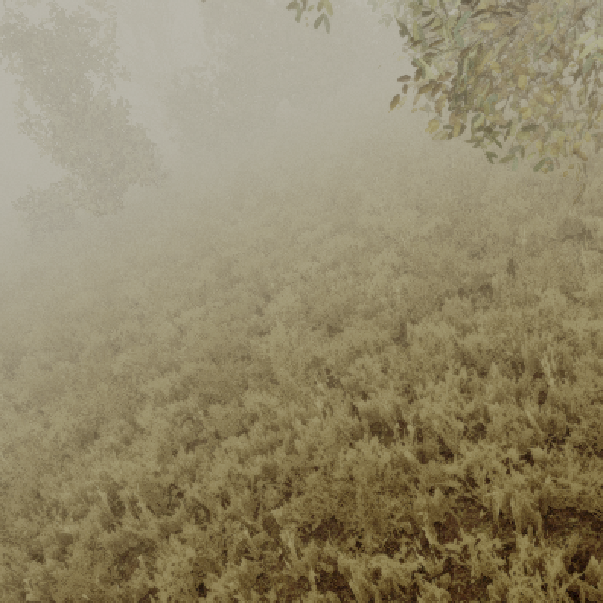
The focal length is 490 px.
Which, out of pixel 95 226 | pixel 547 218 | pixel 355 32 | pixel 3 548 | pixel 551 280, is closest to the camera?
pixel 3 548

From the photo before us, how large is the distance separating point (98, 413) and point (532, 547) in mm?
5962

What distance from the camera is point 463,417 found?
434cm

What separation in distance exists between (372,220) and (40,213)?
15.5 m

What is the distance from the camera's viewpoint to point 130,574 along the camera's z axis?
15.2ft

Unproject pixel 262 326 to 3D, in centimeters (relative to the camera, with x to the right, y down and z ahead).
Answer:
(-55, 39, 724)

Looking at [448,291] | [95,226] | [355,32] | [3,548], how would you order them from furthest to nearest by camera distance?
1. [355,32]
2. [95,226]
3. [448,291]
4. [3,548]

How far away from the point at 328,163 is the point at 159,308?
7545mm

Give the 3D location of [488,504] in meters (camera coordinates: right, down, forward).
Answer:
(1.51, 1.65, 3.73)

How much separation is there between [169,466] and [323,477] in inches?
75.2

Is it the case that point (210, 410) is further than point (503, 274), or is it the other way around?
point (503, 274)

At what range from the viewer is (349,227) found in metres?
10.5

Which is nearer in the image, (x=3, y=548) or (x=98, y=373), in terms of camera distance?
(x=3, y=548)

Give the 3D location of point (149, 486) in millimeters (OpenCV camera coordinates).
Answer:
(-1589, 1968, 5136)

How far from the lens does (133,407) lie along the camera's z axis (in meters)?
6.94

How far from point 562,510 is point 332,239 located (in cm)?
695

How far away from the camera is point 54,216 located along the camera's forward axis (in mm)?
19396

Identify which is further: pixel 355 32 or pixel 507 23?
pixel 355 32

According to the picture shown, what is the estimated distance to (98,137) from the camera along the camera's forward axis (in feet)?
53.2

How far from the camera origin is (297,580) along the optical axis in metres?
3.92

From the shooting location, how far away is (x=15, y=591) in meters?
4.64

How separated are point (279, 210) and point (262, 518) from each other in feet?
31.1

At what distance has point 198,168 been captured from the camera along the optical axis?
23.0 metres
